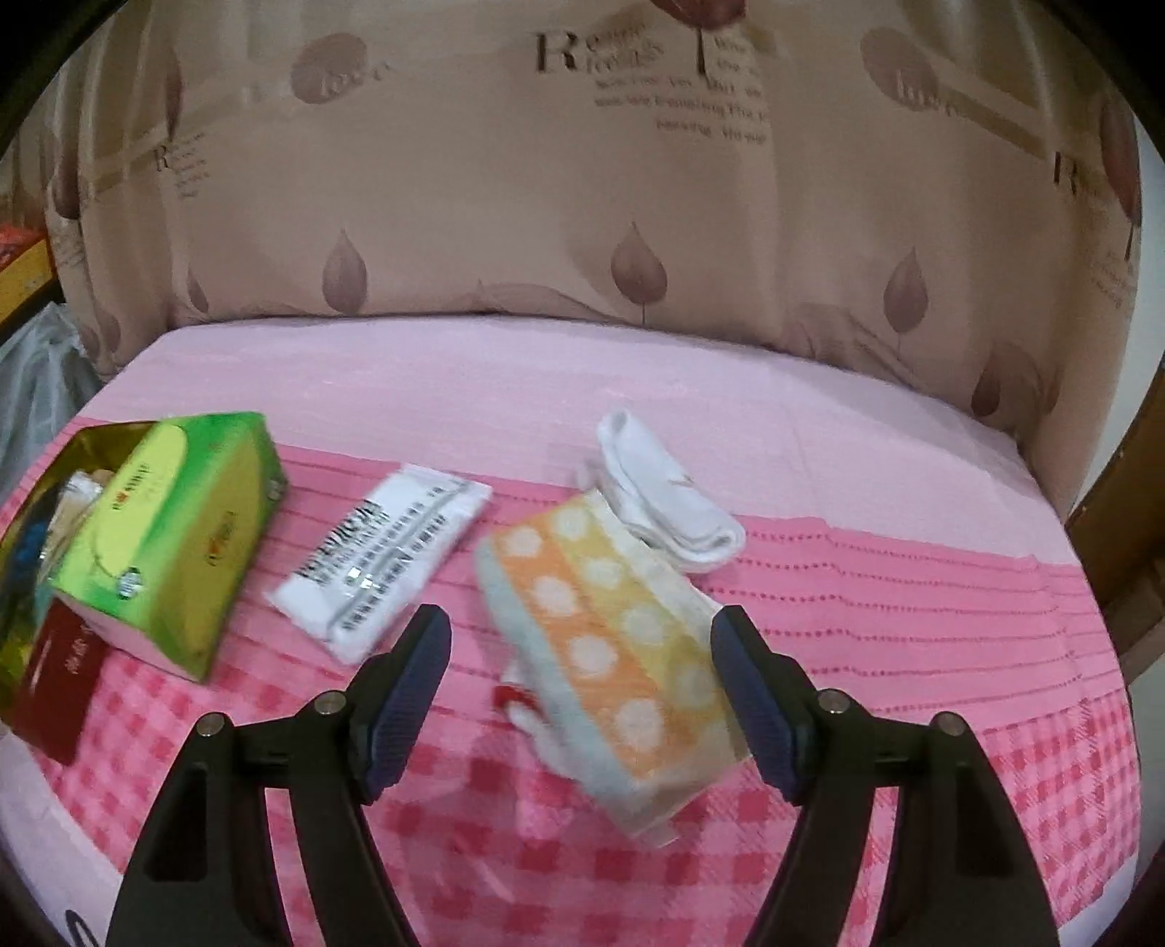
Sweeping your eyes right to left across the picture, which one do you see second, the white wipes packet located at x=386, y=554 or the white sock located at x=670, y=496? The white wipes packet.
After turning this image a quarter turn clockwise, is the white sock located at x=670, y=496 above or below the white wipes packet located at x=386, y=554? Below.
